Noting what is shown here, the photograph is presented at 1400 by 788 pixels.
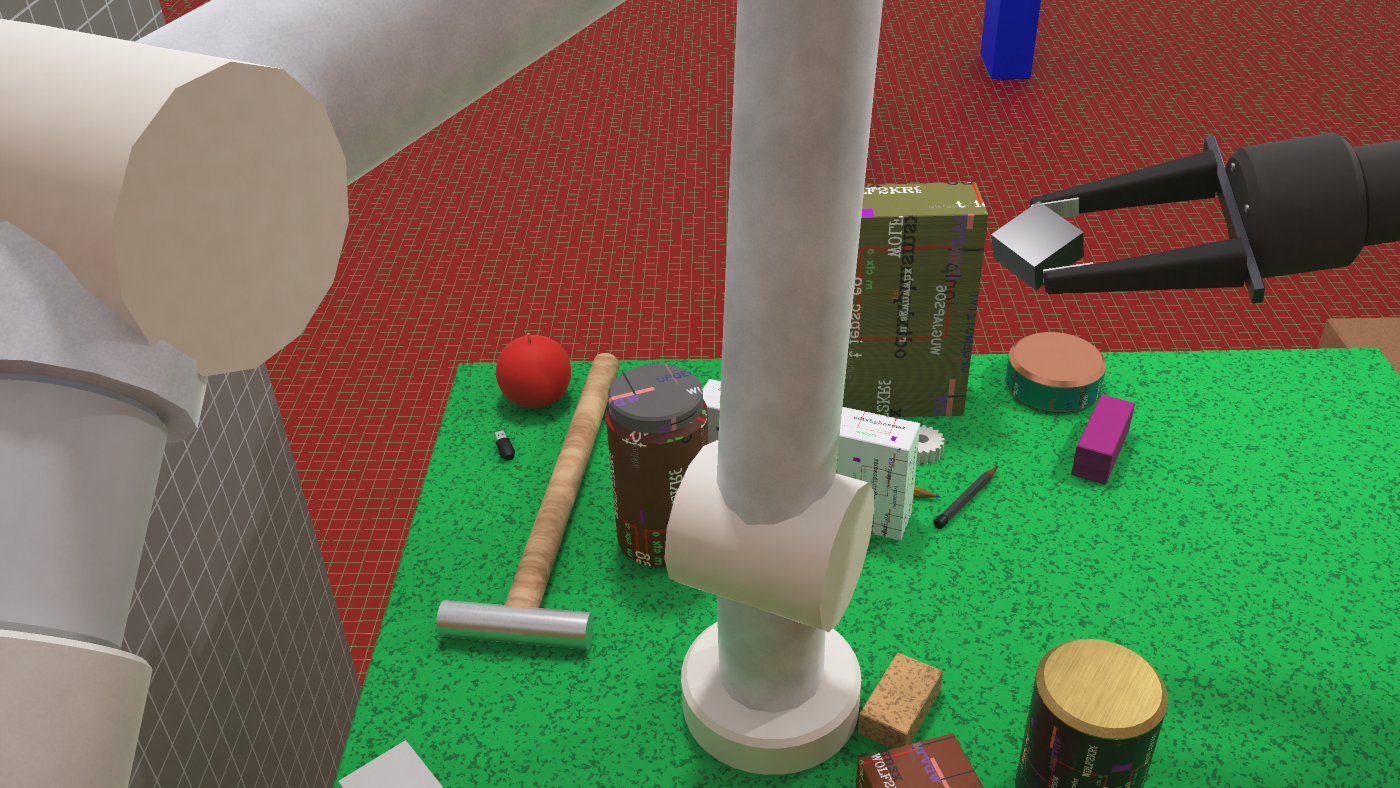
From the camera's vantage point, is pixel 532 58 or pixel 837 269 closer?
pixel 532 58

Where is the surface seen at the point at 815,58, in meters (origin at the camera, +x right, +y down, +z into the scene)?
(0.054, -0.157, 0.579)

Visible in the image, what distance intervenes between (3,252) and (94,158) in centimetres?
3.9

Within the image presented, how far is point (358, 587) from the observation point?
6.491ft

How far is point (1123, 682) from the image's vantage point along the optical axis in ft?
2.35

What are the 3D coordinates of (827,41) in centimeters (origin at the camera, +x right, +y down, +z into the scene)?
(5.9, -16.4, 57.6)

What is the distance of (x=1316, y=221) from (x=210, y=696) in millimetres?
930

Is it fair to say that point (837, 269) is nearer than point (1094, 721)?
Yes

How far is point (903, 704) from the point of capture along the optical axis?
82.0 cm

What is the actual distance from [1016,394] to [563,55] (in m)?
2.94

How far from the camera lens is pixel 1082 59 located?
362.6 cm

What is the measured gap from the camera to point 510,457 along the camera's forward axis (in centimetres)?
106.7

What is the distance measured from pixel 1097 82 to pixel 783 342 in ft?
10.34

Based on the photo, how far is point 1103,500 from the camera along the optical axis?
39.64 inches

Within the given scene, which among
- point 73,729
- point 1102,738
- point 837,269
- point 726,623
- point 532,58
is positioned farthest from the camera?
point 726,623

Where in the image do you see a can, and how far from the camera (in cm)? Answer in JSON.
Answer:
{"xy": [1091, 718], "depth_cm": 69.8}

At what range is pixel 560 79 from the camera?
3627 mm

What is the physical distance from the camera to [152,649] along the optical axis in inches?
38.16

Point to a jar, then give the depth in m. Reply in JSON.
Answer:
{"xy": [651, 451], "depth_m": 0.884}
